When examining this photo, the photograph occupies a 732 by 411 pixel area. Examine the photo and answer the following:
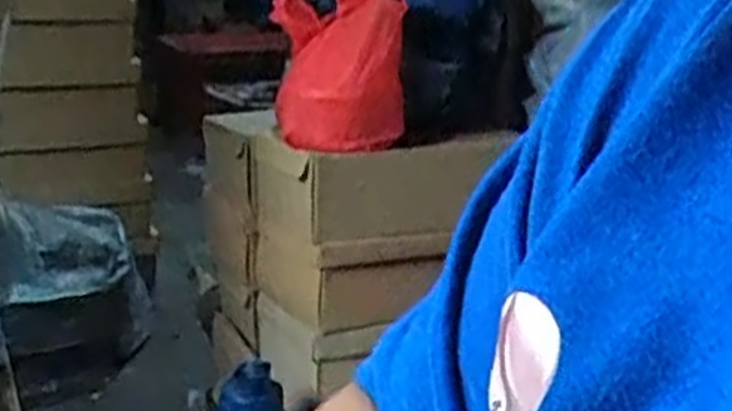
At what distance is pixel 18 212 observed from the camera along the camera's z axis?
163.8cm

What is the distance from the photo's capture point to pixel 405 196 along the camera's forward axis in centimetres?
118.2

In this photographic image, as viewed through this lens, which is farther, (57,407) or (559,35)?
(57,407)

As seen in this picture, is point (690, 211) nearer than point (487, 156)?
Yes

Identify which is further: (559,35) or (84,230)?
(84,230)

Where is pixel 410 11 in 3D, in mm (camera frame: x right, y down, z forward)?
(50, -220, 1121)

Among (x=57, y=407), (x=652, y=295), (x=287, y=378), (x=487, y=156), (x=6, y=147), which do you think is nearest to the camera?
(x=652, y=295)

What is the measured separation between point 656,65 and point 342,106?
34.02 inches

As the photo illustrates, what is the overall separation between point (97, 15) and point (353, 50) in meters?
0.936

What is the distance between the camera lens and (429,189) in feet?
3.957

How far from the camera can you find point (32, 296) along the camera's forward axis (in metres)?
1.565

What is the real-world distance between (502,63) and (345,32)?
0.835 ft

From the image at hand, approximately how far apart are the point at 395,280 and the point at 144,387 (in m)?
0.643

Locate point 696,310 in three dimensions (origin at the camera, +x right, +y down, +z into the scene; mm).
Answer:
(66, 21, 202)

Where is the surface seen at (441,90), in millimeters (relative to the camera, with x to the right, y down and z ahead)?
(90, -138, 1191)

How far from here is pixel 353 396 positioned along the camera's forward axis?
0.355 meters

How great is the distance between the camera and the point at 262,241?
1.226m

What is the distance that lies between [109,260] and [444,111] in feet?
2.465

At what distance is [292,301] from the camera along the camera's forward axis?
1.189 metres

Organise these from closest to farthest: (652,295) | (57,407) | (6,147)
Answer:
(652,295), (57,407), (6,147)

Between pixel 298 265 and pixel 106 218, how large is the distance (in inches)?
29.46

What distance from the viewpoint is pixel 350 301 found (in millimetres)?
1140

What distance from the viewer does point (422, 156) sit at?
119.2 centimetres
